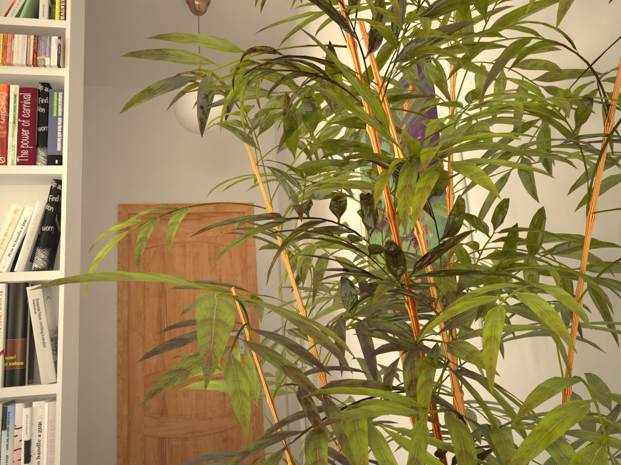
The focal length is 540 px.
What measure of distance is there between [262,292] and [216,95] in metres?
1.56

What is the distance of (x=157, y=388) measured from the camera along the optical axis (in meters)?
0.42

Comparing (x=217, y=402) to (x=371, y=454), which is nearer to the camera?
(x=371, y=454)

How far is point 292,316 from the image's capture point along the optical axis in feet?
1.22

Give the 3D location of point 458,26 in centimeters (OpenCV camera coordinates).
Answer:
(16, -22, 59)

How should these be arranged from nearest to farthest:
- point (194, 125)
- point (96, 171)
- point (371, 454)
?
point (371, 454)
point (194, 125)
point (96, 171)

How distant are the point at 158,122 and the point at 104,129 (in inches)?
14.8

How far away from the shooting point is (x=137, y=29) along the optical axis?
124 inches

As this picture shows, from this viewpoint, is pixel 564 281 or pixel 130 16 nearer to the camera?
pixel 564 281

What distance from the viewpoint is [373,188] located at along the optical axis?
61 cm

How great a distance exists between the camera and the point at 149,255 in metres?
3.69

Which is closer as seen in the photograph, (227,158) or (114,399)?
(114,399)

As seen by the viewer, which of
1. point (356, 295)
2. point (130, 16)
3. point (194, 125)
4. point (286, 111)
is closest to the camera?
point (356, 295)

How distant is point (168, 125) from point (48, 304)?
2.34 m

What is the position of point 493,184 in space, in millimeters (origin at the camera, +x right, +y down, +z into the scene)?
(146, -35, 430)

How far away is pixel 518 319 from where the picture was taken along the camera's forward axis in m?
1.07

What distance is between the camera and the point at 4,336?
169cm

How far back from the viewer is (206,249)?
12.4 feet

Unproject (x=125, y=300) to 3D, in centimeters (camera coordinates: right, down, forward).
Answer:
(-123, 48, 357)

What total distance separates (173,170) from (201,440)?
1.85 meters

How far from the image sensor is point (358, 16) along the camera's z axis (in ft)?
6.65

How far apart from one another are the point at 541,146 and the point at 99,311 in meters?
3.41

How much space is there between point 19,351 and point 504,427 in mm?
1667
